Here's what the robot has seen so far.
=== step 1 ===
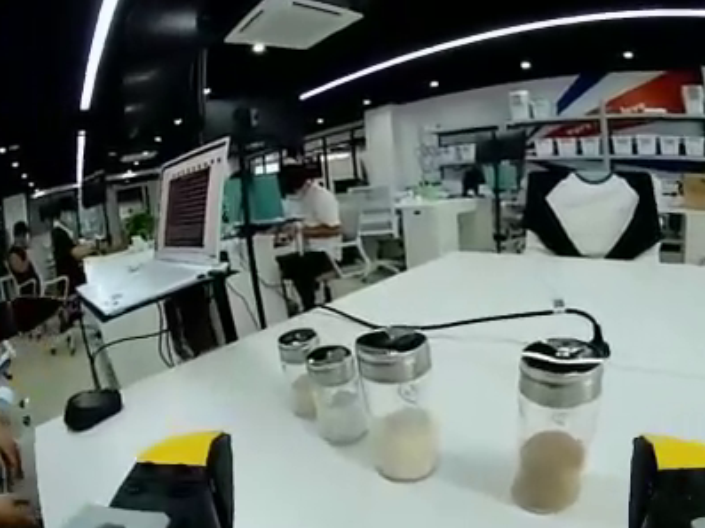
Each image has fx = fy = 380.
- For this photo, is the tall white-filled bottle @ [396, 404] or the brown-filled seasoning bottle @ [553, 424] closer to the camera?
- It looks like the brown-filled seasoning bottle is nearer.
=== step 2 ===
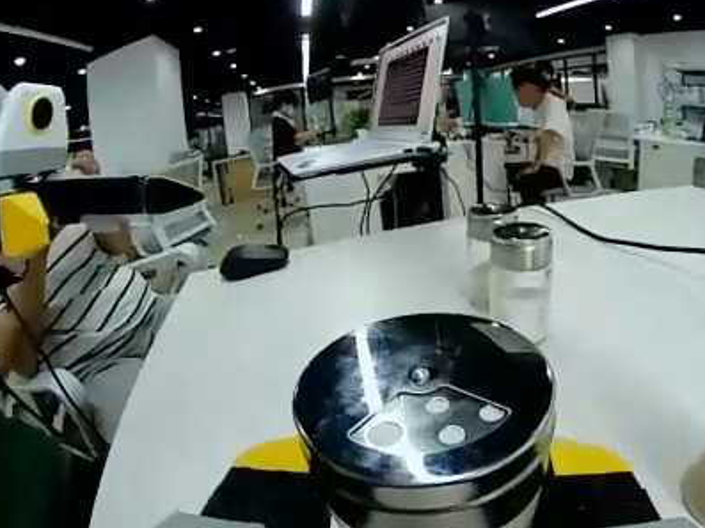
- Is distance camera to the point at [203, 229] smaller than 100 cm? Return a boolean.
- false
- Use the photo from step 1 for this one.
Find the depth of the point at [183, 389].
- The depth is 47 cm.
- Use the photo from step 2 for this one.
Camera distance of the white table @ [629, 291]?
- Estimated at 29 cm.
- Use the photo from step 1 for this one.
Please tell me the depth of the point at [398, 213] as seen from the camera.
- It's 377 cm away.
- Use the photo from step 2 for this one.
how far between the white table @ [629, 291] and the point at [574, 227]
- Looks like 21 cm.
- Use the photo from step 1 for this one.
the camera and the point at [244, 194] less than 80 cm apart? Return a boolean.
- false
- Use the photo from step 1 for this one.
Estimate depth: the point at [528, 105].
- 445 cm from the camera.
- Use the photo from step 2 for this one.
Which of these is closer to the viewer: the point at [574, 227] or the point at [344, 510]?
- I'd say the point at [344, 510].
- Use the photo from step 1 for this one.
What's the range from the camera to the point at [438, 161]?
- Close to 586 cm.
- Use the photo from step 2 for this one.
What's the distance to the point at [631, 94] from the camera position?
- I'd estimate 415 cm.
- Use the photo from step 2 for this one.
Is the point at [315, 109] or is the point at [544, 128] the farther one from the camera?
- The point at [315, 109] is more distant.
